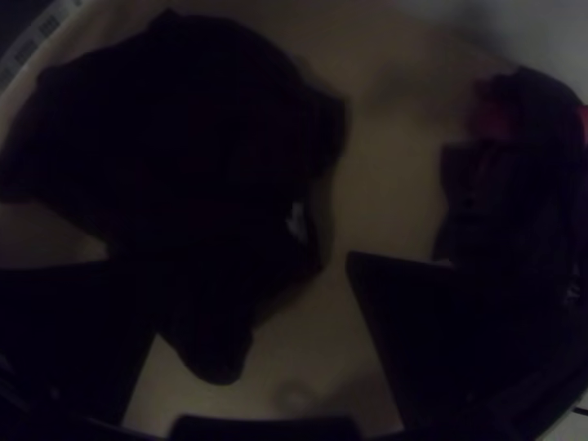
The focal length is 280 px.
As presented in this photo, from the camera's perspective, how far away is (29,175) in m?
0.24

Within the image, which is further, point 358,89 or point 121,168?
point 358,89

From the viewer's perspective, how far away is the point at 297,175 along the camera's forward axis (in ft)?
0.68

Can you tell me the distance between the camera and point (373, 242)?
0.860 ft

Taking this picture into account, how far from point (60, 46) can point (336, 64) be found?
654mm

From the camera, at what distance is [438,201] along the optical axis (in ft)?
0.88

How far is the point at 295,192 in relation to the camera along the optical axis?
20.4 cm

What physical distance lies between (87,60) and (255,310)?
1.457 ft

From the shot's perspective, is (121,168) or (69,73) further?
(69,73)

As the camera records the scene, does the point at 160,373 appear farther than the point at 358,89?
No

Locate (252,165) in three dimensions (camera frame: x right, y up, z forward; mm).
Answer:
(-31, 42, 208)

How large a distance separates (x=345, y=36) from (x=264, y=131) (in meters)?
0.24

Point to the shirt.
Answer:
[184, 138]

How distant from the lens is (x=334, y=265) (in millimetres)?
259

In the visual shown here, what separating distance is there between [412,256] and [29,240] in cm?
50.3

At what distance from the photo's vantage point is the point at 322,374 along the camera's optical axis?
0.771 ft

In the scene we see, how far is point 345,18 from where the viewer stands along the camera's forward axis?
0.34m

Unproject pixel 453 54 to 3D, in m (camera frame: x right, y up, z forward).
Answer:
(0.249, 0.236, 0.316)
